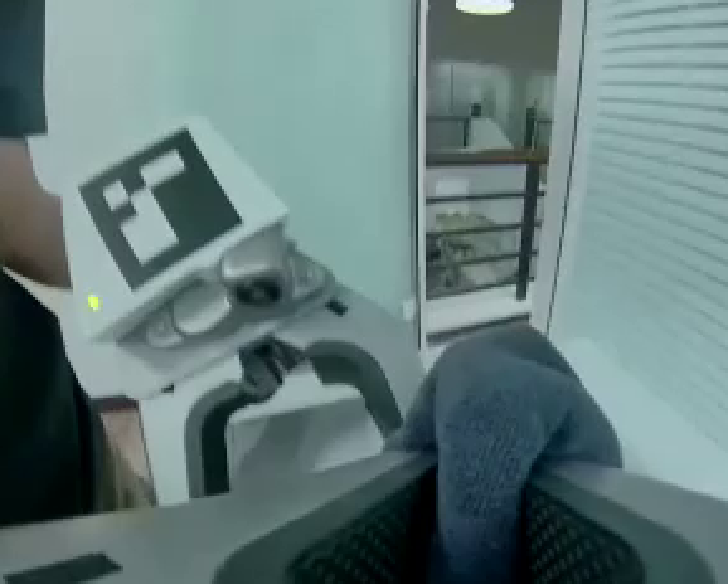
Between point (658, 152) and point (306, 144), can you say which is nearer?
point (658, 152)

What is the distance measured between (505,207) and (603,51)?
167.9 centimetres

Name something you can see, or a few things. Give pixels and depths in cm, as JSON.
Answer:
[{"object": "cloth", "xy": [492, 439], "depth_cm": 8.1}]

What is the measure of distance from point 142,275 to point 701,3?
1.723 feet

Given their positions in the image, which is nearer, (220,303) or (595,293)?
(220,303)

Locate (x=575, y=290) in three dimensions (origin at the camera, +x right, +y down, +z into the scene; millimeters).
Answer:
(332, 1, 537)

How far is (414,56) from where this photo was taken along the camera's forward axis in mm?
1227

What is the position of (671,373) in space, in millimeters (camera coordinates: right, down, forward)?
(380, 114, 373)

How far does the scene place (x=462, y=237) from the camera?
6.640 ft

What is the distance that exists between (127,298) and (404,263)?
1476 millimetres

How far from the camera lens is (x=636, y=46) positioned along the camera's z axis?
33.0 centimetres

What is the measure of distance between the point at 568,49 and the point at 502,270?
1.838 meters

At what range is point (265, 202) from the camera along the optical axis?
16.4 centimetres

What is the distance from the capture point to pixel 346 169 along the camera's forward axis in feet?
4.567

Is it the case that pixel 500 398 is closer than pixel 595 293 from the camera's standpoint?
Yes

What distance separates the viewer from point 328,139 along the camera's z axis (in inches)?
52.53

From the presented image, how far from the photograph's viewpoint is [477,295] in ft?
7.081

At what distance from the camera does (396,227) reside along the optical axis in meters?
1.522
